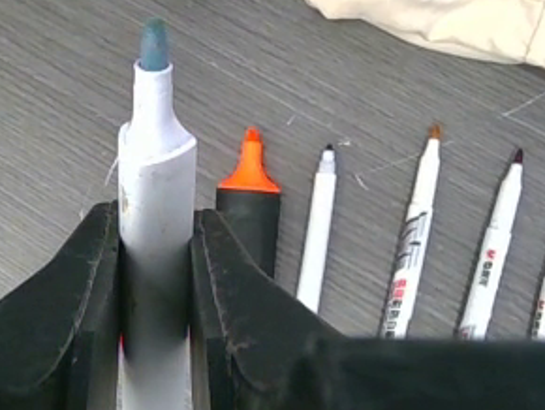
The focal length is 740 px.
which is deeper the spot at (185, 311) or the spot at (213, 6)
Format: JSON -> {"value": "spot at (213, 6)"}
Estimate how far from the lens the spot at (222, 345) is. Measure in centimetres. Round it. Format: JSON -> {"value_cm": 8}
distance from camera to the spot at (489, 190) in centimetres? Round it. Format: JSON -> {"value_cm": 33}
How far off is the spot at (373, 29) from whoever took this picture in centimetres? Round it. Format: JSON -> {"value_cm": 34}
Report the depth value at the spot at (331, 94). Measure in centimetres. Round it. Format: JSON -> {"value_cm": 33}
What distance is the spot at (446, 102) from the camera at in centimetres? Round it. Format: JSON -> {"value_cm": 33}
